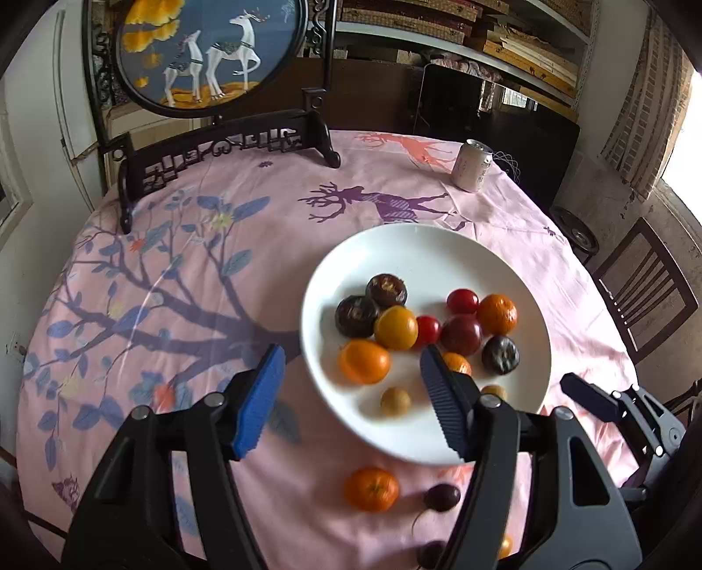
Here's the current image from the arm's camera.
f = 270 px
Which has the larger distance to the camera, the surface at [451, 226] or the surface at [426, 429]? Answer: the surface at [451, 226]
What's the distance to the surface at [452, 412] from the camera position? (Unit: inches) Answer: 3.1 in
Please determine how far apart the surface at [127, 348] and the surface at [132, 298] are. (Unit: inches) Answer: 2.6 in
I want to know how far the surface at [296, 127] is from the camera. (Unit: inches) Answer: 17.0 in
